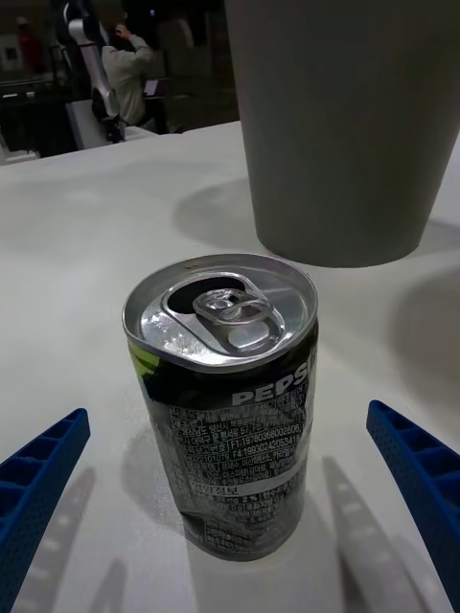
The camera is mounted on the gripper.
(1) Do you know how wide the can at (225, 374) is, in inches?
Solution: About 1.8 in.
